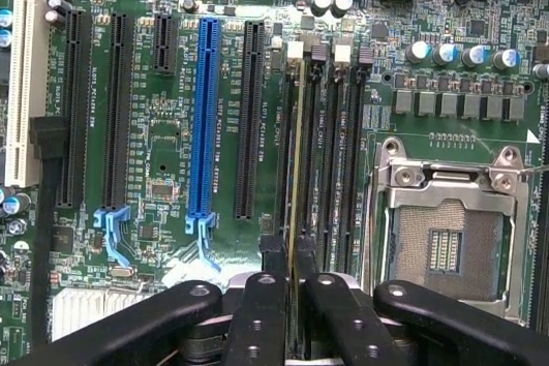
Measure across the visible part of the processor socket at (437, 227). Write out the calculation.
Physical size ≈ 7.0 cm
Endpoints: (381, 224), (526, 234)
Size in pixels = sqrt((526 - 381)^2 + (234 - 224)^2) = 145 px
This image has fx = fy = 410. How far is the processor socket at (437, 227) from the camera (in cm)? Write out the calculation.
Depth = focal length * physical size / size in pixels = 410 * 7.0 / 145 = 19.8 cm
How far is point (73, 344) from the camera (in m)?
0.08
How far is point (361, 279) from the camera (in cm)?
19.2
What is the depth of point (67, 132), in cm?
18.5
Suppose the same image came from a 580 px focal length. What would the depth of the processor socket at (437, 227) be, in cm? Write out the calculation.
Depth = focal length * physical size / size in pixels = 580 * 7.0 / 145 = 28.0 cm
